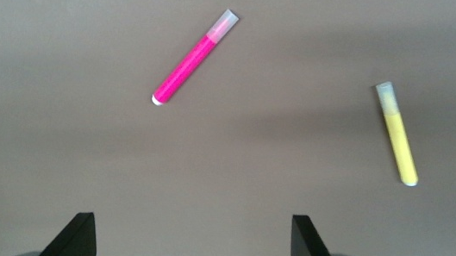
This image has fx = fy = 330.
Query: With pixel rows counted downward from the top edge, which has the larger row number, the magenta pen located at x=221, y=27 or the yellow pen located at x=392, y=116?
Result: the yellow pen
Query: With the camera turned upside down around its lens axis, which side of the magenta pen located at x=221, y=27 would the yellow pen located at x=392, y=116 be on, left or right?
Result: left
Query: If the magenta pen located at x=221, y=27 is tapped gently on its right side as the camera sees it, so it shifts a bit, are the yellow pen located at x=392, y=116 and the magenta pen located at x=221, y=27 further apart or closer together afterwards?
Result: further apart
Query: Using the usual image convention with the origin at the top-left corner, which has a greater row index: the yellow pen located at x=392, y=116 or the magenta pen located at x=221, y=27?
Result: the yellow pen
